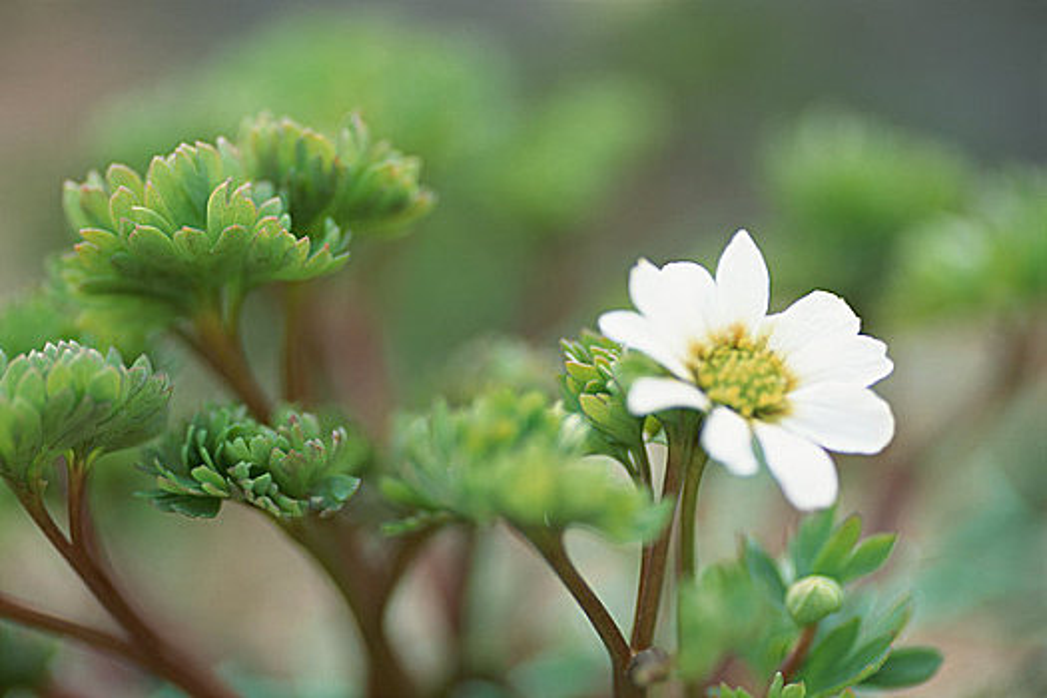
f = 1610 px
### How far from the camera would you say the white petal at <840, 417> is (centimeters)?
13

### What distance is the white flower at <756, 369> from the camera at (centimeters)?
14

